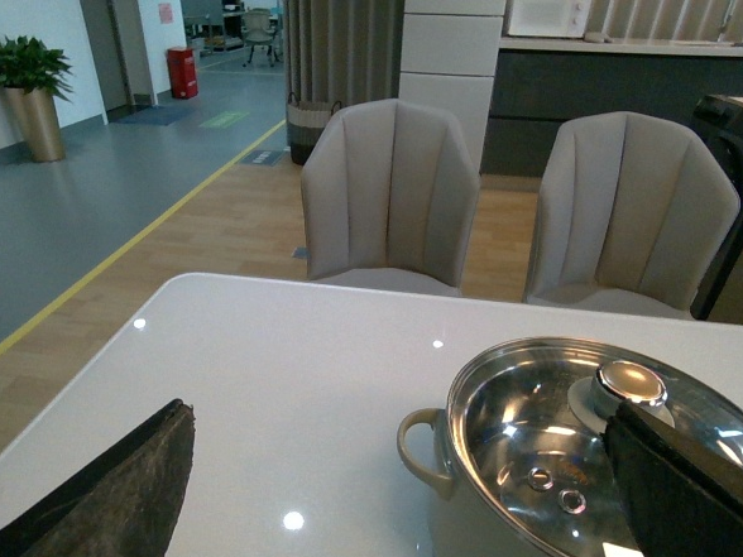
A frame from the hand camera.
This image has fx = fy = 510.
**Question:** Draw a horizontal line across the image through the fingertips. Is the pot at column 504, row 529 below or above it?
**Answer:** The pot at column 504, row 529 appears below the fingertips in the image.

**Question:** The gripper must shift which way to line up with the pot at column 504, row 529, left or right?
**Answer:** Pretty sure it's right.

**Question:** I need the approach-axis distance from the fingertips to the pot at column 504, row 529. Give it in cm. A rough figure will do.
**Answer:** 13 centimetres forward.

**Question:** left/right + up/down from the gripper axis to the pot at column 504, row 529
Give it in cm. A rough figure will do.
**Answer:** It's 9 centimetres right and 21 centimetres down.

